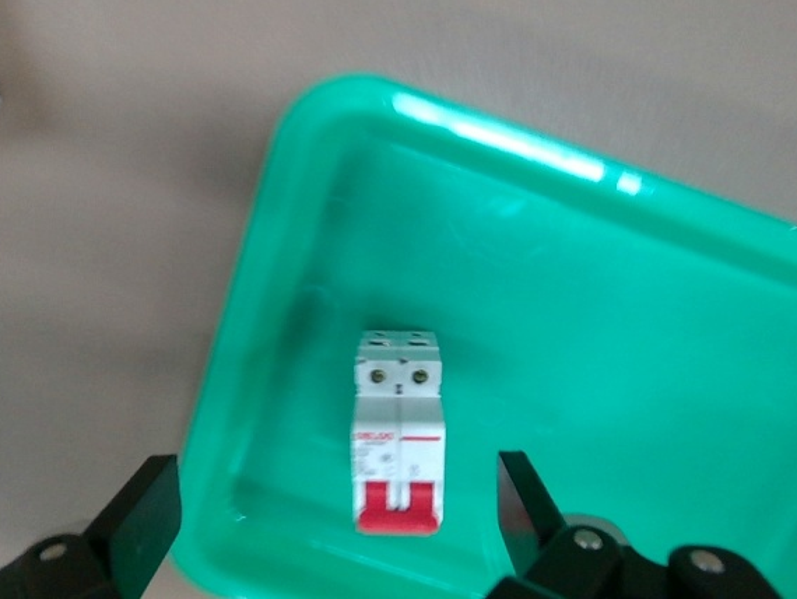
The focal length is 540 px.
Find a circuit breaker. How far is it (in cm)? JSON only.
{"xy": [396, 433], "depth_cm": 20.9}
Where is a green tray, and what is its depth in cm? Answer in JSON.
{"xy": [343, 179], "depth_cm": 25.1}
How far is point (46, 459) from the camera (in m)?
0.29
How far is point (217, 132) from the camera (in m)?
0.25
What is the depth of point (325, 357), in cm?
27.1
